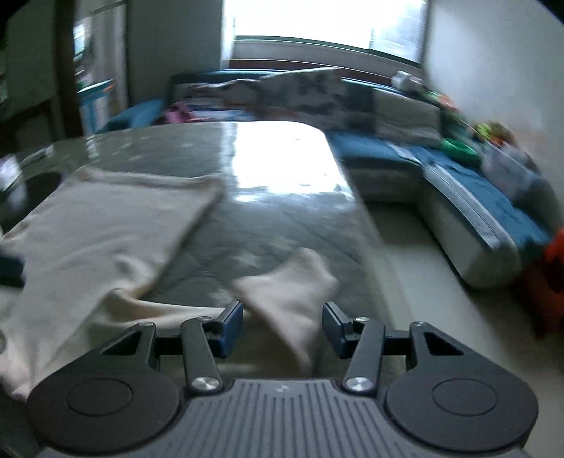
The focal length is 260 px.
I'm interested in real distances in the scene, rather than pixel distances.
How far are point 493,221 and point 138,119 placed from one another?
6.225 ft

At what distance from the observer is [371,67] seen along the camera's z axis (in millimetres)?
2081

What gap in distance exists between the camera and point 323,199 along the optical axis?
324mm

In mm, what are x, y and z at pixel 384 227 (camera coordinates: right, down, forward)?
(582, -107, 1426)

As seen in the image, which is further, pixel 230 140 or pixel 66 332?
pixel 230 140

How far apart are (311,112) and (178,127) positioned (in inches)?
52.50

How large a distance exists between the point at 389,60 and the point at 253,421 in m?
2.980

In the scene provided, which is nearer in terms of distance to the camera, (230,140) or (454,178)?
(230,140)

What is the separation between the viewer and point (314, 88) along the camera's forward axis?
1567 millimetres

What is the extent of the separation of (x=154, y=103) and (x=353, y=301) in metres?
1.781

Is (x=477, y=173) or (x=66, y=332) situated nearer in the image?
(x=66, y=332)

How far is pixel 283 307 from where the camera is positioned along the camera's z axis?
0.163 m

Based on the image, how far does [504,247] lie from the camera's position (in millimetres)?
832

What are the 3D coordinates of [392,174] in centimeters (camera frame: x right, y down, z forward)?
(63.7, -41.4, 139.3)

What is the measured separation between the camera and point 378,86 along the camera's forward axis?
5.550ft

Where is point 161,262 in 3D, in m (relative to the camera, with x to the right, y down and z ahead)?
(-0.109, 0.015, 0.217)

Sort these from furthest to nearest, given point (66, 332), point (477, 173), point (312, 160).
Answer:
point (477, 173)
point (312, 160)
point (66, 332)

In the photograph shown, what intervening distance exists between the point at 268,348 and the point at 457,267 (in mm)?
1330

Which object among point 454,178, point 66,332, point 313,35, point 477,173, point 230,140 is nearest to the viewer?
point 66,332

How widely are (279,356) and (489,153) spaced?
187.2 cm

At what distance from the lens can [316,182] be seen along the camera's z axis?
35.8cm

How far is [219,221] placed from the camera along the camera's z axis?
0.277m

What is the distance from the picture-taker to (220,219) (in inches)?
10.98
